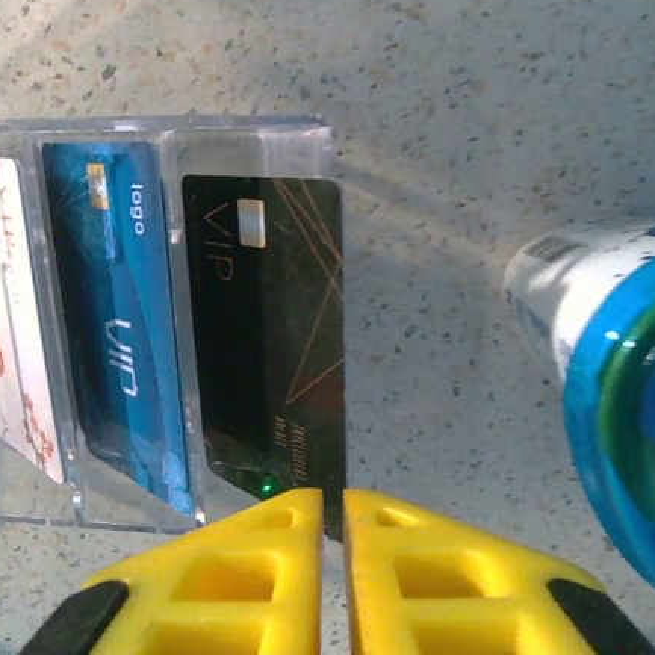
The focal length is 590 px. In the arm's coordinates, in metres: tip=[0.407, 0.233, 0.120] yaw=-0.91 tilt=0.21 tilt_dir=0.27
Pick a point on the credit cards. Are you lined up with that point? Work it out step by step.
Credit cards: pixel (118, 339)
Going straight down, the gripper lands at: (316, 401)
Gap right in the picture ~ -0.049 m
Gap up in the picture ~ 0.009 m
Picture right, in the arm's axes = (cos(yaw), sin(yaw)) = (cos(-0.91), sin(-0.91)) = (0.614, -0.790)
Picture up, in the arm's axes = (-sin(yaw), cos(yaw)) = (0.790, 0.614)
Move = gap right * picture right + gap up * picture up = -0.049 * (0.614, -0.790) + 0.009 * (0.790, 0.614) = (-0.023, 0.044) m
Goal = tip + move = (0.407, 0.233) + (-0.023, 0.044) = (0.384, 0.277) m
Length of the move = sqrt((-0.023)**2 + 0.044**2) = 0.050 m
Lined up (within 0.02 m)? 0.050 >= 0.02, so no
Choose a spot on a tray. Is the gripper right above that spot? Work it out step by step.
Tray: pixel (112, 130)
Going straight down, the gripper lands at: (316, 401)
Gap right in the picture ~ -0.045 m
Gap up in the picture ~ 0.061 m
Picture right, in the arm's axes = (cos(yaw), sin(yaw)) = (cos(-0.91), sin(-0.91)) = (0.614, -0.790)
Picture up, in the arm's axes = (-sin(yaw), cos(yaw)) = (0.790, 0.614)
Move = gap right * picture right + gap up * picture up = -0.045 * (0.614, -0.790) + 0.061 * (0.790, 0.614) = (0.021, 0.073) m
Goal = tip + move = (0.407, 0.233) + (0.021, 0.073) = (0.428, 0.306) m
Length of the move = sqrt(0.021**2 + 0.073**2) = 0.076 m
Lined up (within 0.02 m)? 0.076 >= 0.02, so no
